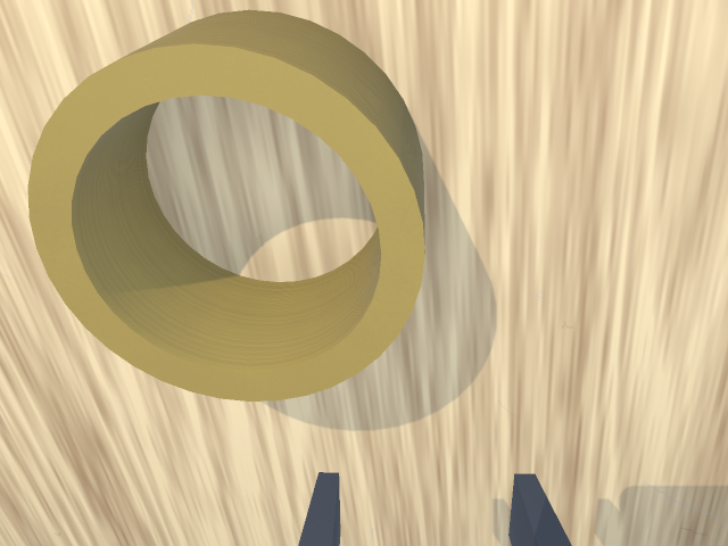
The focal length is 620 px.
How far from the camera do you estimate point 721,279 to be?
0.653 ft

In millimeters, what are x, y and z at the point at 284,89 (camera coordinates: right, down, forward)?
(-17, -39, 131)

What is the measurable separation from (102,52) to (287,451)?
161 millimetres

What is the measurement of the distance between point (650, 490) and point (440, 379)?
4.00 inches

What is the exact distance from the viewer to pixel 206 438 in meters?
0.254

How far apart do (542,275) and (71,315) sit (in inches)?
6.59

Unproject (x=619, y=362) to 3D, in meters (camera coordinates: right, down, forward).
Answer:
(0.090, 0.031, 0.219)

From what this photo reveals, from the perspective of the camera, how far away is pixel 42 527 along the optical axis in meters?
0.292

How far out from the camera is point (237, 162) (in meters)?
0.191

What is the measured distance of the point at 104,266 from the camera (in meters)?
0.166

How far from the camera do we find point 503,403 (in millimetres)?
232

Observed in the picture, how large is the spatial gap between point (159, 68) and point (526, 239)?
120 mm

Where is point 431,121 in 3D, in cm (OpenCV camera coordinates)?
(2.0, -4.4, 18.0)

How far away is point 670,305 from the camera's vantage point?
205 millimetres

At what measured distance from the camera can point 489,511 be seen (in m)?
0.263

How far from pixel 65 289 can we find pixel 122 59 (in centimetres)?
6.4

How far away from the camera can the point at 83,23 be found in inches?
6.84
